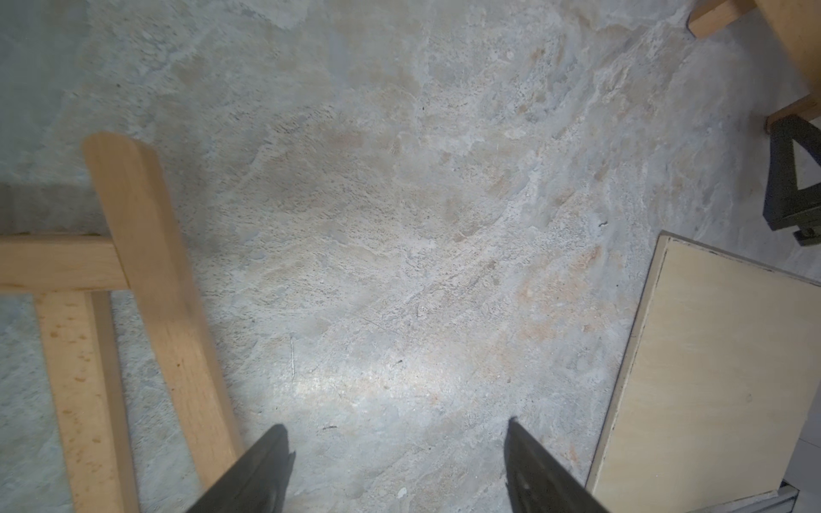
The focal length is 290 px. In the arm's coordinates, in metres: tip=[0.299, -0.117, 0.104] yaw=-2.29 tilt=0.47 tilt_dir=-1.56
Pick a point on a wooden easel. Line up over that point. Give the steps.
Wooden easel: pixel (66, 269)
Going straight down, the gripper lands at: (347, 331)
Gap right in the image ≈ -0.112 m
Gap up in the image ≈ 0.048 m
Image right, in the arm's axes = (cos(yaw), sin(yaw)) = (cos(-2.29), sin(-2.29)) = (-0.659, -0.752)
Image up, in the arm's axes = (-sin(yaw), cos(yaw)) = (0.752, -0.659)
Move = gap right × image right + gap up × image up = -0.112 × (-0.659, -0.752) + 0.048 × (0.752, -0.659) = (0.110, 0.053) m
New position = tip + move = (0.299, -0.117) + (0.110, 0.053) = (0.409, -0.064) m
Distance to move = √(0.110² + 0.053²) = 0.122 m
Lined up already (within 0.02 m)? 0.122 ≥ 0.02, so no
